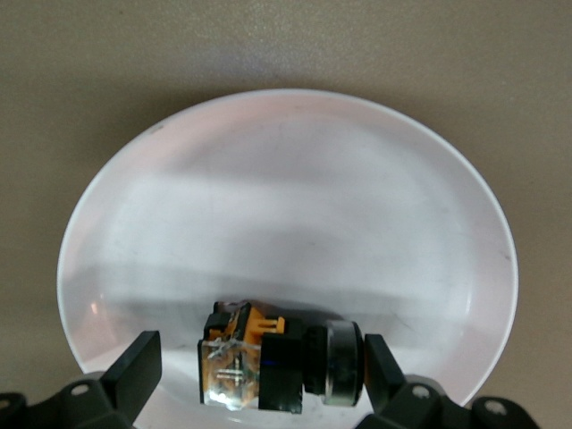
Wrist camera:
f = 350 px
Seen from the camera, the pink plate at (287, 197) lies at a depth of 14.0 cm.
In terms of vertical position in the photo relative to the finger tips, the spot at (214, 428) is further down.
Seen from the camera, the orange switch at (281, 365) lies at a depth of 13.5 cm.
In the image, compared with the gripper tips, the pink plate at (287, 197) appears higher.
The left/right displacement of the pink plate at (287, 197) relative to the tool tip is 1.0 cm to the right.
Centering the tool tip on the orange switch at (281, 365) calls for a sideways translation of 0.8 cm to the right.
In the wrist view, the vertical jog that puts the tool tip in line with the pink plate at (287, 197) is 7.0 cm up.
